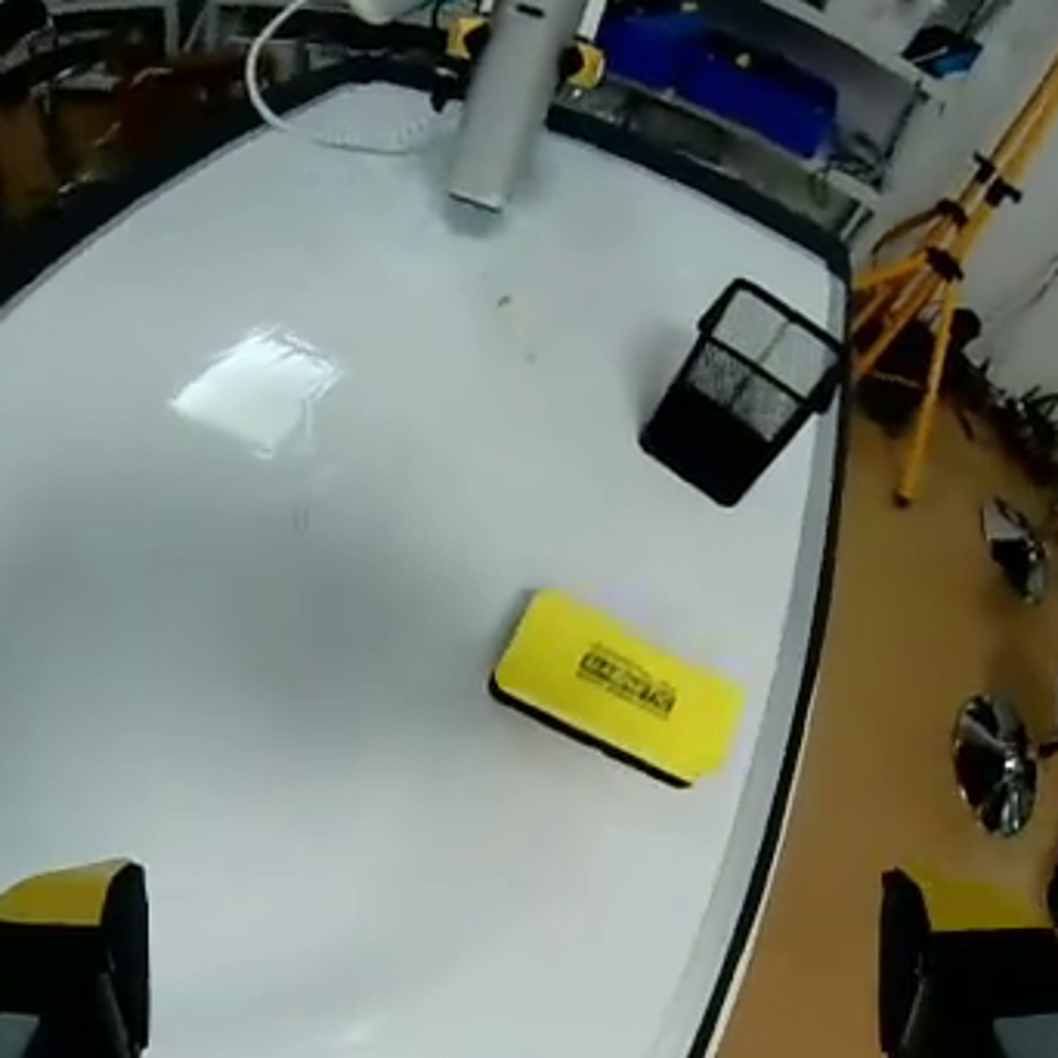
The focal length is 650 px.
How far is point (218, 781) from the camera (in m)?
0.251
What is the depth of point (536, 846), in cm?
26.9
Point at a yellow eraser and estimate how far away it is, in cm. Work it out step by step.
Location: (576, 672)
Opposite edges: (514, 638), (729, 746)
Span in the image = sqrt((729 - 514)^2 + (746 - 638)^2) = 241 px
Real span ≈ 11.0 cm
Depth = focal length * real span / span in the image = 650 * 11.0 / 241 = 29.7 cm
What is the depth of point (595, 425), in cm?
38.2
